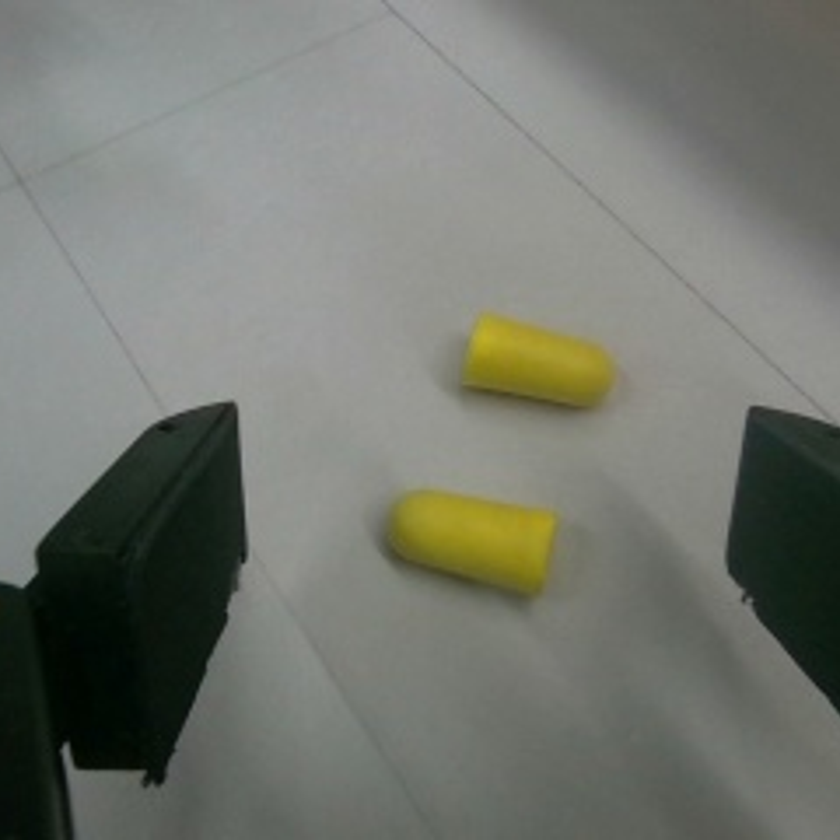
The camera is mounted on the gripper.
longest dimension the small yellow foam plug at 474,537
around 0.9 inches

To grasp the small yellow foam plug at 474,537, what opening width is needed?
around 0.5 inches

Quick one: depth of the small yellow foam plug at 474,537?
around 4.4 inches

